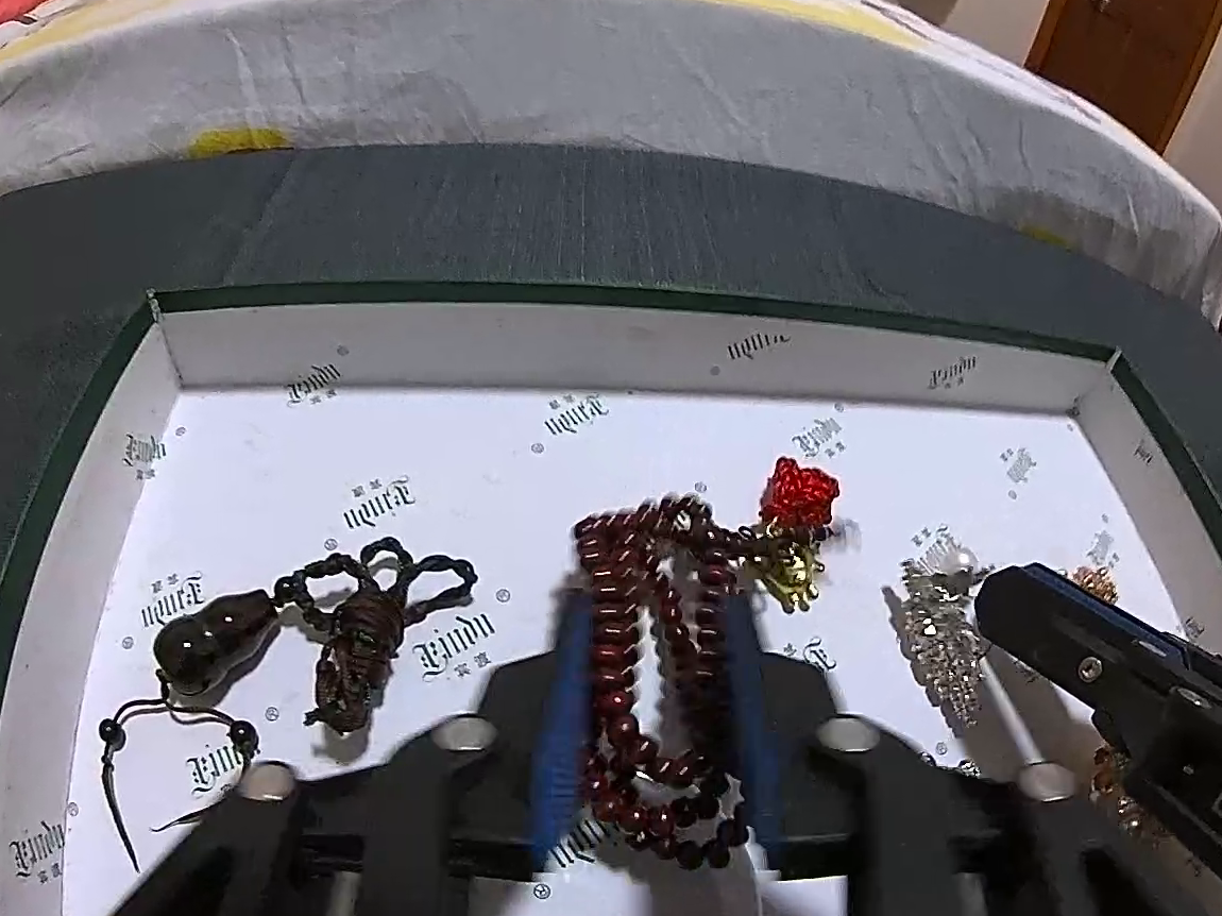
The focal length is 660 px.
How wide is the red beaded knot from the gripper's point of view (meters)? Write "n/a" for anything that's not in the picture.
0.018 metres.
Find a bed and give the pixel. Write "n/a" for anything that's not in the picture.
469,41
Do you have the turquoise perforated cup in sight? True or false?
False.
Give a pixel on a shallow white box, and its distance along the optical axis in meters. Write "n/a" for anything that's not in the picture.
253,444, 0.152 metres
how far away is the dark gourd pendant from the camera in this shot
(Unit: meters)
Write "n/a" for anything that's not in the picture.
0.106 metres.
